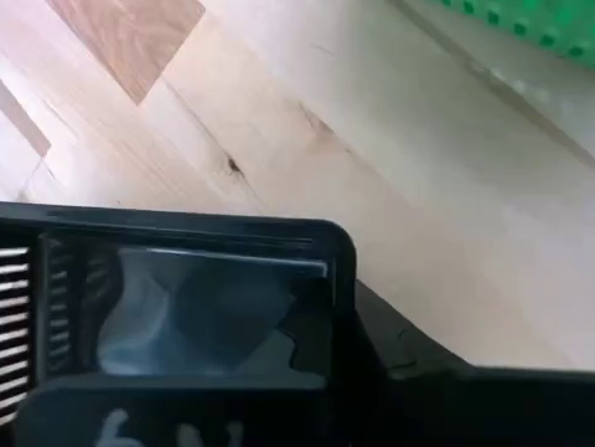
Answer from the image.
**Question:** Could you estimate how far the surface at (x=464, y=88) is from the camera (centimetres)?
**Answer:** approx. 12.6 cm

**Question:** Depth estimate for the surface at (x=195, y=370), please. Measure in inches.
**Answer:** approx. 6.1 in

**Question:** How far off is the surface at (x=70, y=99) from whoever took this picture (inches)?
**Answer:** approx. 7.3 in

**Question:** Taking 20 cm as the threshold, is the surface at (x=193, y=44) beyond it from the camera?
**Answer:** no

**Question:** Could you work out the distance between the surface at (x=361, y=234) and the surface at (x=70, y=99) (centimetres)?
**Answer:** approx. 15.1 cm

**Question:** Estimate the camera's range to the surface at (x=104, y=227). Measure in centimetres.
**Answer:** approx. 10.1 cm

